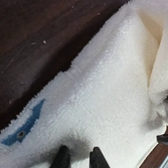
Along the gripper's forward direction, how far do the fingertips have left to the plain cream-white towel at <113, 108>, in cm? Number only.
2.3
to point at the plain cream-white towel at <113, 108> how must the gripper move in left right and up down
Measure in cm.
right: 2.2, up: 1.9
